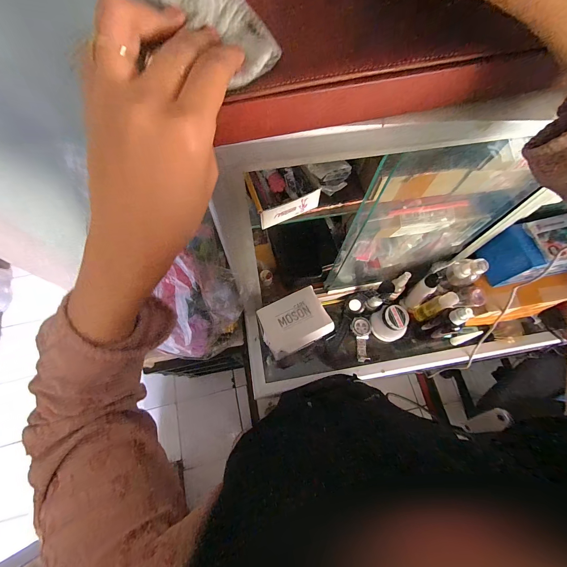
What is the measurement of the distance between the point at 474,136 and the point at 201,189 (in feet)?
0.901

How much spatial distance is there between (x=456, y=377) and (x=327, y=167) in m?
1.456

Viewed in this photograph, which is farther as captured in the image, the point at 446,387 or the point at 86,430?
the point at 446,387

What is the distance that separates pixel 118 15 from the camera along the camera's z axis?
0.125 meters

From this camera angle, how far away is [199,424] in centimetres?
140.3

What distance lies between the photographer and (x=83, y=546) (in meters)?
0.182

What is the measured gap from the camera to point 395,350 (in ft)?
2.174

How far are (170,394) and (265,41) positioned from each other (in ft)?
5.146

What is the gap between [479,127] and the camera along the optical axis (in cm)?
26.5

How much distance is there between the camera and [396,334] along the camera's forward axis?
0.643 m

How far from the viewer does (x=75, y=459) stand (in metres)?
0.222

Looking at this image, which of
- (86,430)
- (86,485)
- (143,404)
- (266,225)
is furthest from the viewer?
(143,404)

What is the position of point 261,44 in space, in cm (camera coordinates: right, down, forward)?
(-1.4, -14.9, 17.3)

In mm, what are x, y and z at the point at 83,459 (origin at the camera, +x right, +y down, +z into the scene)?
(-160, 140, 221)

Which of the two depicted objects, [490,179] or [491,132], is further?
[490,179]

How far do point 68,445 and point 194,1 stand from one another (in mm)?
329

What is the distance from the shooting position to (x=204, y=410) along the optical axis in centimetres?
143.4

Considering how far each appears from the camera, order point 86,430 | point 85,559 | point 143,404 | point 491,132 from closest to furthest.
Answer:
1. point 85,559
2. point 86,430
3. point 491,132
4. point 143,404

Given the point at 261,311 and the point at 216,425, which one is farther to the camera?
the point at 216,425

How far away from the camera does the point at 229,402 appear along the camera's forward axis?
4.736 ft

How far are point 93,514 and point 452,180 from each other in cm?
52.2

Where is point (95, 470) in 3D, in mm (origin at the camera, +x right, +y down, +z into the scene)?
(-145, 144, 214)

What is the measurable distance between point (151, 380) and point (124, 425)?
4.354 feet
